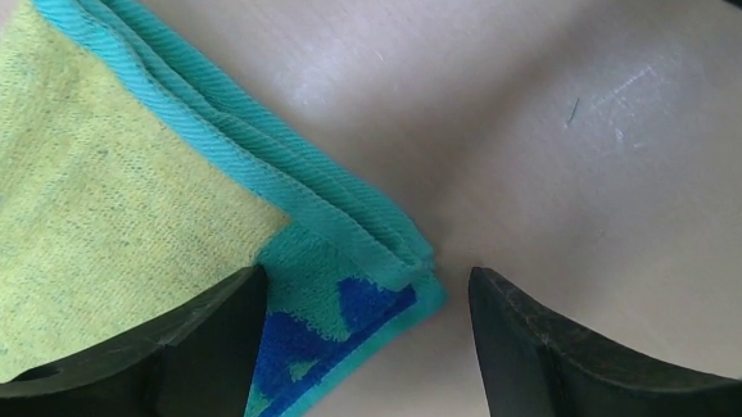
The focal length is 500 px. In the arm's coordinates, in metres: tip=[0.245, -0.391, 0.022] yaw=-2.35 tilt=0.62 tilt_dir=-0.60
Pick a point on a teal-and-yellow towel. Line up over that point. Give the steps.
Teal-and-yellow towel: at (132, 178)
Where the gripper would land: (366, 276)
Gap right in the picture ≈ -0.064 m
Gap up in the picture ≈ 0.031 m
Picture right, in the arm's axes = (cos(yaw), sin(yaw)) = (cos(-2.35), sin(-2.35)) = (-0.703, -0.711)
Picture up, in the arm's axes = (-sin(yaw), cos(yaw)) = (0.711, -0.703)
Move = gap right * picture right + gap up * picture up = -0.064 * (-0.703, -0.711) + 0.031 * (0.711, -0.703) = (0.067, 0.024) m
New position = tip + move = (0.245, -0.391) + (0.067, 0.024) = (0.312, -0.367) m
Distance to move = sqrt(0.067^2 + 0.024^2) = 0.071 m
Lined up already (within 0.02 m)? 0.071 >= 0.02, so no
